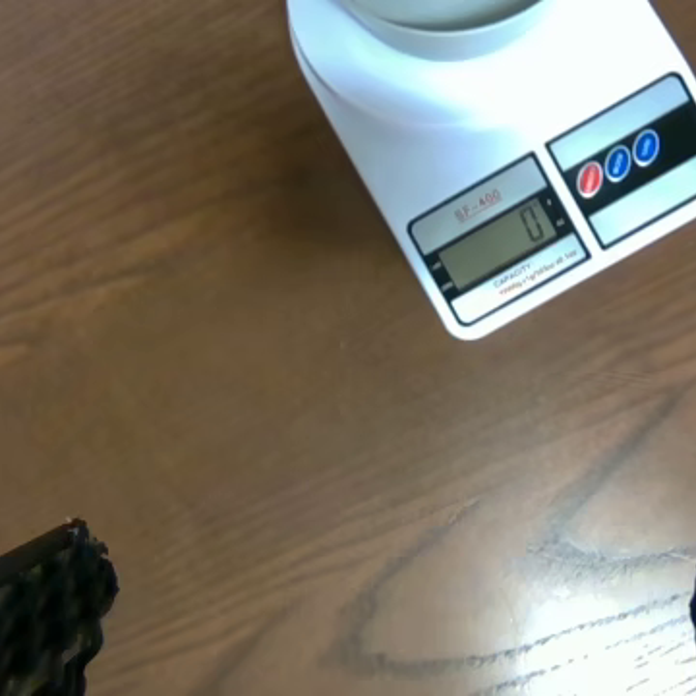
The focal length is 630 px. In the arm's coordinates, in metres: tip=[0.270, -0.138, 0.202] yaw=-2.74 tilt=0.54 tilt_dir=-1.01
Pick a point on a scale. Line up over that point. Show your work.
Scale: at (532, 136)
Going straight down, the gripper lands at: (445, 452)
Error right in the image ~ 0.039 m
Error up in the image ~ 0.143 m
Image right, in the arm's axes = (cos(yaw), sin(yaw)) = (cos(-2.74), sin(-2.74)) = (-0.920, -0.391)
Image up, in the arm's axes = (-sin(yaw), cos(yaw)) = (0.391, -0.920)
Move = error right * image right + error up * image up = 0.039 * (-0.920, -0.391) + 0.143 * (0.391, -0.920) = (0.020, -0.147) m
Goal = tip + move = (0.270, -0.138) + (0.020, -0.147) = (0.290, -0.285) m
Length of the move = sqrt(0.020**2 + (-0.147)**2) = 0.148 m
Lined up already (within 0.02 m)? 0.148 >= 0.02, so no
